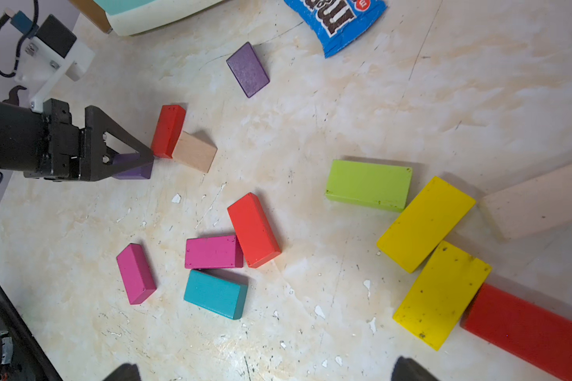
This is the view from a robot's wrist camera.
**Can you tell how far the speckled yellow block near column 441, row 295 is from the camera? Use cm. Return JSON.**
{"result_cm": 17.1}

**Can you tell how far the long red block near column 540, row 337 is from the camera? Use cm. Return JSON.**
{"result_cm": 14.8}

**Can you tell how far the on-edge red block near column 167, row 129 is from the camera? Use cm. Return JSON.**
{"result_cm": 31.8}

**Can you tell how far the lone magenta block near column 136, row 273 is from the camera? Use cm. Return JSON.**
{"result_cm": 29.7}

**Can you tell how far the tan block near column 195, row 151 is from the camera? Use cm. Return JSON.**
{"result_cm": 29.0}

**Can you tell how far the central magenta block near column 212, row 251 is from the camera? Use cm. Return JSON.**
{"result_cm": 25.8}

